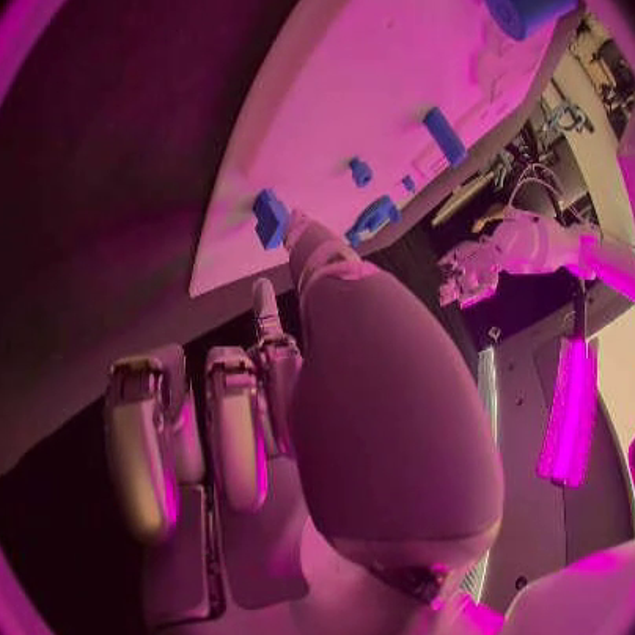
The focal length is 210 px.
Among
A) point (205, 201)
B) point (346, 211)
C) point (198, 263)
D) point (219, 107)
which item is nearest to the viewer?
point (219, 107)

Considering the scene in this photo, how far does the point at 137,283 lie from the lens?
10.8 centimetres

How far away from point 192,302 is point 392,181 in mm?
251

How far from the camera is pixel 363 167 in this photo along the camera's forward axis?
0.400 feet

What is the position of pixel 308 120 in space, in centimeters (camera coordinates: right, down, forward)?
(-0.4, -7.2, 8.1)

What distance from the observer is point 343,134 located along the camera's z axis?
0.327 feet

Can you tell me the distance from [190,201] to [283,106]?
63mm

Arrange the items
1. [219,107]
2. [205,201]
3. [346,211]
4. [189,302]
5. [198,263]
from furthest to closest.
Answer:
[346,211], [189,302], [198,263], [205,201], [219,107]

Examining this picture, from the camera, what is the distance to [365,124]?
0.101 metres

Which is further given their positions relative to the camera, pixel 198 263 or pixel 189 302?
pixel 189 302

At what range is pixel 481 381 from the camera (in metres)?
1.974

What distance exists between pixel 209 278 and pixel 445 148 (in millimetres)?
202

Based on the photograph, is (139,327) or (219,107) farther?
(139,327)

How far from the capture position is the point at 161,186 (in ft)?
0.245

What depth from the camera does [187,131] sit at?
6.5cm

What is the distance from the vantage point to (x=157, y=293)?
13.2 centimetres

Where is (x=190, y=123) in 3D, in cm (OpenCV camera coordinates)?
(-5.1, -6.3, 6.3)

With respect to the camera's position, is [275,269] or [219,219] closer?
[219,219]

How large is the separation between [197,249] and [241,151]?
0.067 metres

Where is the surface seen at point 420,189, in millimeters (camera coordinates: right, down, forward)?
(194, -197, 346)

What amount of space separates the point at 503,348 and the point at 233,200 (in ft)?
10.850

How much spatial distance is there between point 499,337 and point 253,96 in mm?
3386

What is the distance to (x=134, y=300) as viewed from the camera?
117 millimetres
